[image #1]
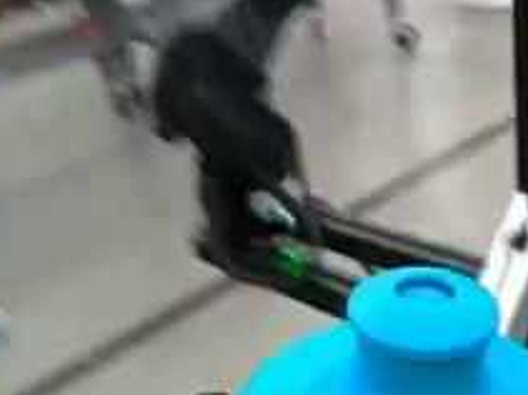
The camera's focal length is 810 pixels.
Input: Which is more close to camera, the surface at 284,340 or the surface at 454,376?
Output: The surface at 454,376
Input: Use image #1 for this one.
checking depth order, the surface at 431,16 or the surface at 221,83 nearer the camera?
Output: The surface at 221,83
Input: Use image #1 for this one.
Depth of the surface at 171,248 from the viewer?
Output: Around 8.0 feet
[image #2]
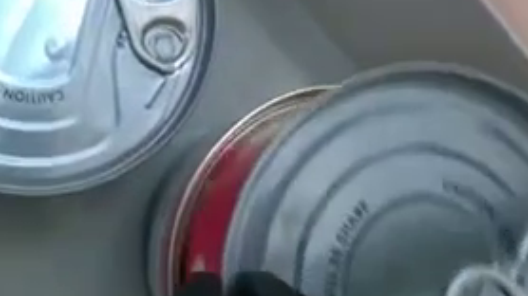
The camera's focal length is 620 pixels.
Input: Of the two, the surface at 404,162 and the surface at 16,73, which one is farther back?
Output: The surface at 16,73
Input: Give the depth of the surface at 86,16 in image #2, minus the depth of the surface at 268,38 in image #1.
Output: -1.1 feet
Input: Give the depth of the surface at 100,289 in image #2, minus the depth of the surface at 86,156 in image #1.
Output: -10.3 feet
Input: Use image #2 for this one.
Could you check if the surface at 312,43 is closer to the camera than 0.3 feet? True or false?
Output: False
